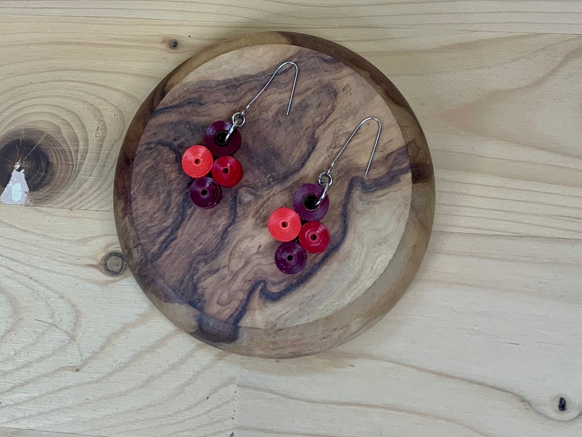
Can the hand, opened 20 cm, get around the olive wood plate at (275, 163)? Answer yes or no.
Yes.
